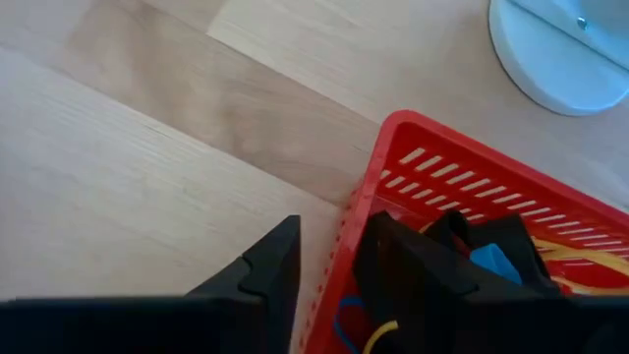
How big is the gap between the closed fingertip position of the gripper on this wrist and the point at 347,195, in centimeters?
4.6

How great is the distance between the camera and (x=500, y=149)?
178 millimetres

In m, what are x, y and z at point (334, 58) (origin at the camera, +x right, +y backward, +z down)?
(0.011, -0.165, -0.061)

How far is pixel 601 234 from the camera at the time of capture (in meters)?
0.126

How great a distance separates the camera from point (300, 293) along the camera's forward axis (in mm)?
141

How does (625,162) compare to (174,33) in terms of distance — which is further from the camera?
(625,162)

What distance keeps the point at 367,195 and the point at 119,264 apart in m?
0.104

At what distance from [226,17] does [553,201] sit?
0.533 feet

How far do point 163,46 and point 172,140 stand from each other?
0.147 feet

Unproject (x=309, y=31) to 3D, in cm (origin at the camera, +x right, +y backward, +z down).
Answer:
(-0.2, -16.5, -7.4)

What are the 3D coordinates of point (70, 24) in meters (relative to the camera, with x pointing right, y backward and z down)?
(-0.107, -0.139, -0.067)

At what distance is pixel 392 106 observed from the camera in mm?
168

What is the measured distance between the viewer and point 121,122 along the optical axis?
0.137 m

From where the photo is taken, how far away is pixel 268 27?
160 mm

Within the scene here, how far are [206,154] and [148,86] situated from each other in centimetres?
4.0

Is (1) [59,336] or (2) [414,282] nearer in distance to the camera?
(1) [59,336]

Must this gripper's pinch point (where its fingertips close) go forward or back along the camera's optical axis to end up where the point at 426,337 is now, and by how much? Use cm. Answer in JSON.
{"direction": "back", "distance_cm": 3.7}

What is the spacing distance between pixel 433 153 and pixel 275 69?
0.287ft

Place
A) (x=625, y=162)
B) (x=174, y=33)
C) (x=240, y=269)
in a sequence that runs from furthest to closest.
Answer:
1. (x=625, y=162)
2. (x=174, y=33)
3. (x=240, y=269)

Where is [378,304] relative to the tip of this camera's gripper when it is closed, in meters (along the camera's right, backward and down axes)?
(0.014, -0.008, 0.029)

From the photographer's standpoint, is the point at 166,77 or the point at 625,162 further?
the point at 625,162

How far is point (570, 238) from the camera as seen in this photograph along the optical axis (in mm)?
136

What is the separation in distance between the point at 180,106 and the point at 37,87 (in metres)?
0.057

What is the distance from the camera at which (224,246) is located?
5.41 inches

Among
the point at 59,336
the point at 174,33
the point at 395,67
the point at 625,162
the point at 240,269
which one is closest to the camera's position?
the point at 59,336

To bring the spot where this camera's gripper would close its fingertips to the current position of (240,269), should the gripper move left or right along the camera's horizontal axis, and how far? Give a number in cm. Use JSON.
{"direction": "left", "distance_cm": 2.6}

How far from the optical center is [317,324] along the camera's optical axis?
8.5cm
